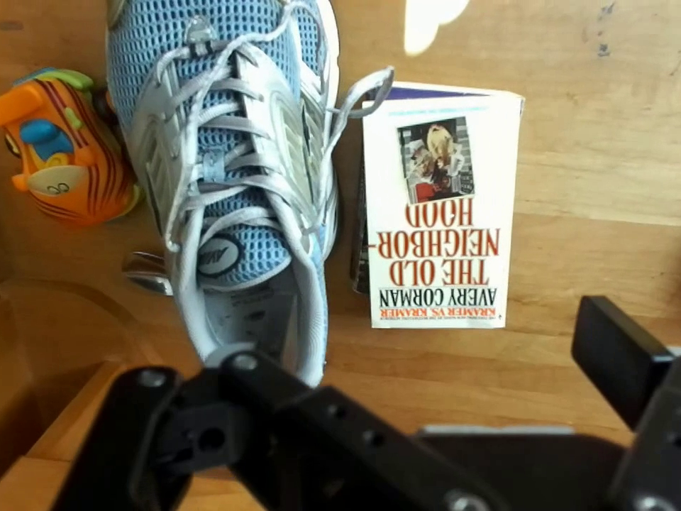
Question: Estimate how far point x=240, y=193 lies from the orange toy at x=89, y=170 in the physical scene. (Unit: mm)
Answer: 208 mm

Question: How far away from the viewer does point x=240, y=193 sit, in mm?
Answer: 236 mm

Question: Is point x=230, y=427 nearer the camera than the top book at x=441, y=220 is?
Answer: yes

